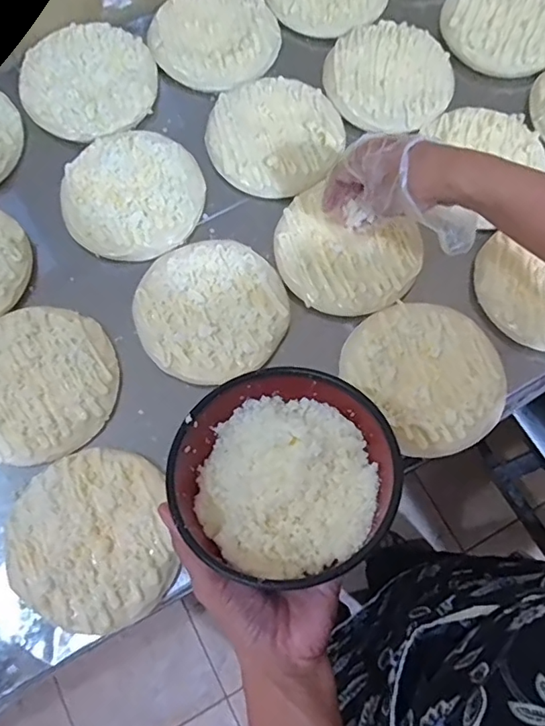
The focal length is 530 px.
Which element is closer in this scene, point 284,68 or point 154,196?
point 154,196

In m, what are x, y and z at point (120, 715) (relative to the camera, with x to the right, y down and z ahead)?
(-0.311, 0.722, 1.081)

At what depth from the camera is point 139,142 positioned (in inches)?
21.87

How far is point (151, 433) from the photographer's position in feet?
1.62

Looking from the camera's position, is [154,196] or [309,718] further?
[154,196]

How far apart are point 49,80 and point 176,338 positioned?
33.5 centimetres

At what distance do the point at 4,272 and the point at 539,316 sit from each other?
0.52m

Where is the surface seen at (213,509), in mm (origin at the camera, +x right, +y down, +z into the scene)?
(-40, 98, 355)

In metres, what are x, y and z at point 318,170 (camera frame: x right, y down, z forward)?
(0.049, -0.205, 0.560)

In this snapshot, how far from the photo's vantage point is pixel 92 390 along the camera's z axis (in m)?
0.48

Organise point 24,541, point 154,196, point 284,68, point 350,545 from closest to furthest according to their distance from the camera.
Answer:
point 350,545, point 24,541, point 154,196, point 284,68

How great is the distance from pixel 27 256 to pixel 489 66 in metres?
0.55

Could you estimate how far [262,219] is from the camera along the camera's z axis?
0.57m

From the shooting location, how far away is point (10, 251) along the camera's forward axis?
523 millimetres

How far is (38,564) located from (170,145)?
0.42 meters

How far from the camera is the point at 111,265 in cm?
54.5

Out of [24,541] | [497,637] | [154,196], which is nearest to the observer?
[497,637]

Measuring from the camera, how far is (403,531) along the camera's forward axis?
47.55 inches

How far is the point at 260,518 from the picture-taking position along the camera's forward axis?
1.136ft

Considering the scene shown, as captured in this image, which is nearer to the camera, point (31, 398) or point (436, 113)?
point (31, 398)

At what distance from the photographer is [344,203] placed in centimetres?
51.3

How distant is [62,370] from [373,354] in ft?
0.94

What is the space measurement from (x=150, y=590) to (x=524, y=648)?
284 millimetres
